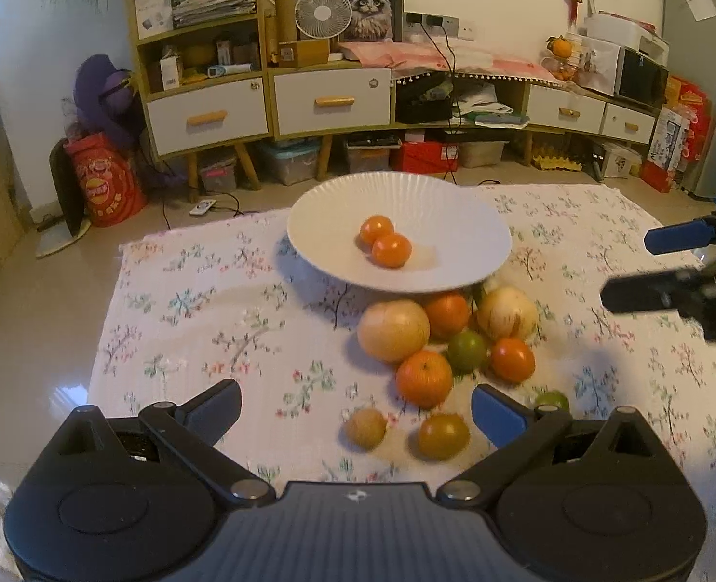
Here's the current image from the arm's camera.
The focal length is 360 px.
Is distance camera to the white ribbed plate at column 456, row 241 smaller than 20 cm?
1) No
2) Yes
1
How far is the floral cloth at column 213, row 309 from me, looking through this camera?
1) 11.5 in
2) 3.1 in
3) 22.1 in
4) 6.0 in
1
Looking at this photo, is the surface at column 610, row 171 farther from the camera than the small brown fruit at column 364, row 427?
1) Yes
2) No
1
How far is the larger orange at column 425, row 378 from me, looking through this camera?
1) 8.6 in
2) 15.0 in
1
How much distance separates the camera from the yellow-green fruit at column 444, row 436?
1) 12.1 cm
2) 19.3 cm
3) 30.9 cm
2
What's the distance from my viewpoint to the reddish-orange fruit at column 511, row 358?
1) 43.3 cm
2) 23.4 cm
2
